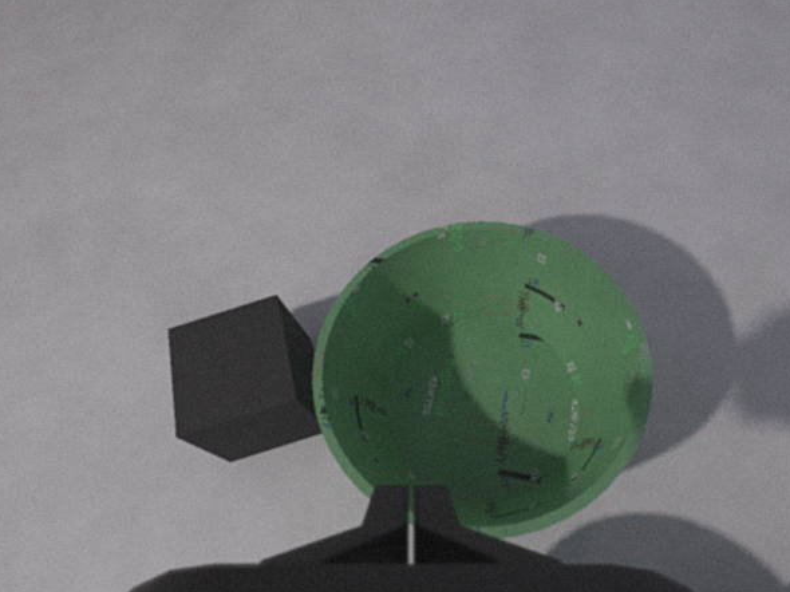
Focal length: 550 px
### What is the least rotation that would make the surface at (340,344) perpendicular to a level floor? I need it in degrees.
11

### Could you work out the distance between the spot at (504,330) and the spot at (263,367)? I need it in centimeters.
14

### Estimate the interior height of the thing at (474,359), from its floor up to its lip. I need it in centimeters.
7

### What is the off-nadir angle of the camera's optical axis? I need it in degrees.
30

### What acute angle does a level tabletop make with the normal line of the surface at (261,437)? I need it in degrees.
0

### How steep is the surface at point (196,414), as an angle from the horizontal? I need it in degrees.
0

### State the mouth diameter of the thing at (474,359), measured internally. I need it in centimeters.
14

